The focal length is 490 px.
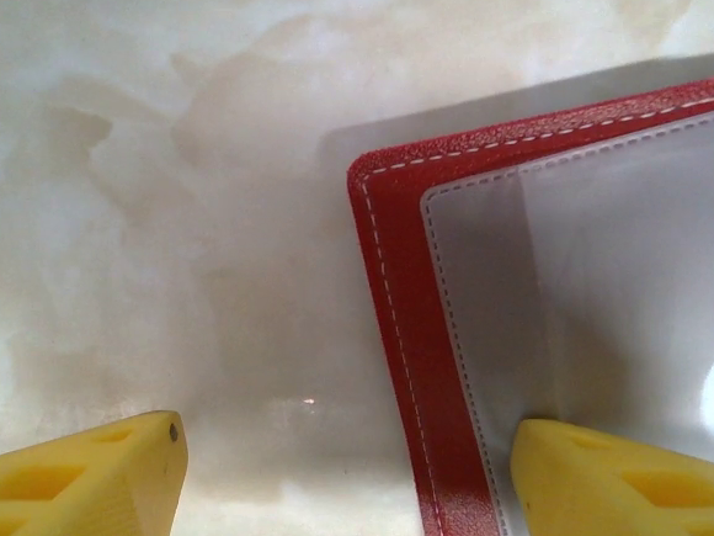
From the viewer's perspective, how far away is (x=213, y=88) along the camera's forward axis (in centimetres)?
8.6

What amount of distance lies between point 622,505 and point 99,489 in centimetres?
6.8

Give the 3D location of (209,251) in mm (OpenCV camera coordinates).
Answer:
(-28, -3, 93)

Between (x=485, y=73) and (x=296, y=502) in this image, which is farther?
(x=296, y=502)

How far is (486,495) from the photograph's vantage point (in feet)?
0.327

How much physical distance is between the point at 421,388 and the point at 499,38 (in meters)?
0.064

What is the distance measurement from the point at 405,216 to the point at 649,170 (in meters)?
0.042

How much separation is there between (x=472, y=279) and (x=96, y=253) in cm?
7.3

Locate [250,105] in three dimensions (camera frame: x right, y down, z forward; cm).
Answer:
(-1.9, -2.9, 8.6)

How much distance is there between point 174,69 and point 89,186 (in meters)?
0.028

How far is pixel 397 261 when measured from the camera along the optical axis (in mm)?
89

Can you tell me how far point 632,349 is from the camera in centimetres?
9.0

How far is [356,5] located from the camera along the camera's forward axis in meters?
0.081

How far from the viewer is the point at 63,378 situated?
10.3 cm

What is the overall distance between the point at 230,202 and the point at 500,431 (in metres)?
0.069

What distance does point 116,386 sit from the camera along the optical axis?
0.335 feet

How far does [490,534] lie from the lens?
10.2cm

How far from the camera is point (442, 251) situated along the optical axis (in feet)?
0.288

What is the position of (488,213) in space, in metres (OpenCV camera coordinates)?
(0.023, -0.010, 0.085)
